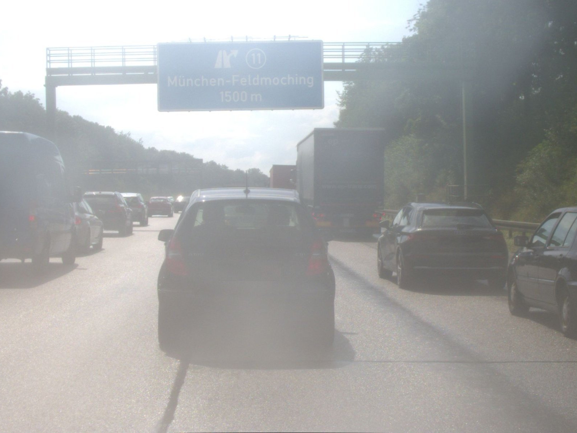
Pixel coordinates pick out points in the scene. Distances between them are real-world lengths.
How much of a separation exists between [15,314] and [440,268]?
277 inches

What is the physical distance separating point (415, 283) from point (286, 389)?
401 inches

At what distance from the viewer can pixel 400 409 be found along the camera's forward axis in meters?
8.89

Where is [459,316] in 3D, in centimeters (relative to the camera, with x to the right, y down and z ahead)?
(214, 125, 1547)

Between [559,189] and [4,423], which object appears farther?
[559,189]

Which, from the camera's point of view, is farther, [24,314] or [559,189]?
[559,189]

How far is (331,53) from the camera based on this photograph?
59.5 meters

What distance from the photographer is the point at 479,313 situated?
16.3 m

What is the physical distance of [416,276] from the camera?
19.6 m

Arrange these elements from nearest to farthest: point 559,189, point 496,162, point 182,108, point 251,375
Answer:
point 251,375, point 559,189, point 182,108, point 496,162

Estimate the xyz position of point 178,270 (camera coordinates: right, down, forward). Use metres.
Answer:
(-1.04, 0.50, 11.68)

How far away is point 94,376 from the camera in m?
10.3

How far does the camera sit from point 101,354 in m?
11.5

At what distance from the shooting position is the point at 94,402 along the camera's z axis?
898 cm

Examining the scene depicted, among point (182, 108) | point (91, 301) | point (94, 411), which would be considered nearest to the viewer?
point (94, 411)

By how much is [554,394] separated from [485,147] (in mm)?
60858

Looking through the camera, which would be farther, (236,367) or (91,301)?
(91,301)

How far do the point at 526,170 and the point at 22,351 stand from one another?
154 feet

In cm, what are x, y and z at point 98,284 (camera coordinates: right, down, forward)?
(-316, 113, 2053)

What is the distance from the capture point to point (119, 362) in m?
11.1

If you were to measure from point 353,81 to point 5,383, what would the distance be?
5045 centimetres

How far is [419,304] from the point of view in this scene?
57.3 feet

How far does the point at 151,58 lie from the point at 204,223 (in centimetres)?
4859
